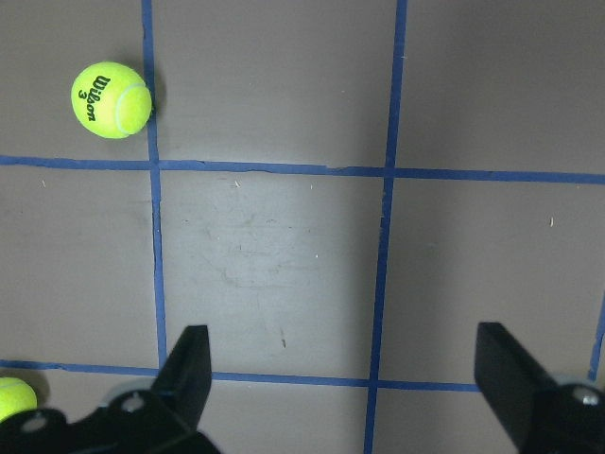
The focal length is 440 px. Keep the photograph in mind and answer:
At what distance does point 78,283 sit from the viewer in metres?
0.483

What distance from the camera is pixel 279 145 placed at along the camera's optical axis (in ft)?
1.444

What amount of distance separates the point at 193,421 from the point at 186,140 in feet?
1.188

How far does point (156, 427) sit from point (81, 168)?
0.428 metres

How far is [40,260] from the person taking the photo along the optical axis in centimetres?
47.8

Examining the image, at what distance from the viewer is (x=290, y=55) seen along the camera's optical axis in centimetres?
42.0

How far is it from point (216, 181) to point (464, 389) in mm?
356

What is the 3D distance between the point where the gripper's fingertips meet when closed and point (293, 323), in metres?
0.334

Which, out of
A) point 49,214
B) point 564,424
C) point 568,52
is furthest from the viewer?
point 49,214

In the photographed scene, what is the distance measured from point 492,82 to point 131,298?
0.432 m

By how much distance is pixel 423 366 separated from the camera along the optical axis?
492 millimetres

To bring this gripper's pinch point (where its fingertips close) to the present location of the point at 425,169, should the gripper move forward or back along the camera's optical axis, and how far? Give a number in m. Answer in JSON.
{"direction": "forward", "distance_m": 0.281}

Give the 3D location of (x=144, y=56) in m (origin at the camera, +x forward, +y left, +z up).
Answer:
(0.425, 0.160, 0.163)

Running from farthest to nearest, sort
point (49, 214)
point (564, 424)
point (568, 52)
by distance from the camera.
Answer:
1. point (49, 214)
2. point (568, 52)
3. point (564, 424)

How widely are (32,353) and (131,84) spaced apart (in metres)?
0.337

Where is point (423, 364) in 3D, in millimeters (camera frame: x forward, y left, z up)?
(491, -126, -155)

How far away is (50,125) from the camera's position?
443 millimetres

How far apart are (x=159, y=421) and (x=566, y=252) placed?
1.538 ft

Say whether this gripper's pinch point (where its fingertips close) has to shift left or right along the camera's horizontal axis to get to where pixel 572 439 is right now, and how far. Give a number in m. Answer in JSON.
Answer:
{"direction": "right", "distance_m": 0.038}

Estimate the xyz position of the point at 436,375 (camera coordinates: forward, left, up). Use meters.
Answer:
(0.494, -0.141, -0.168)

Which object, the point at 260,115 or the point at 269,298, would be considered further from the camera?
the point at 269,298

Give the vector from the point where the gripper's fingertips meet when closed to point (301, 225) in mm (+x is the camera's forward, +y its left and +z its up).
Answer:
(299, 21, 38)

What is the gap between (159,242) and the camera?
468mm

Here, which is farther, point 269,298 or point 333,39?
point 269,298

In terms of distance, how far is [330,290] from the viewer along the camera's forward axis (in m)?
0.475

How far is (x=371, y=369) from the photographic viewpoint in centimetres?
49.5

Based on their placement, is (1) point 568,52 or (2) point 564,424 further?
(1) point 568,52
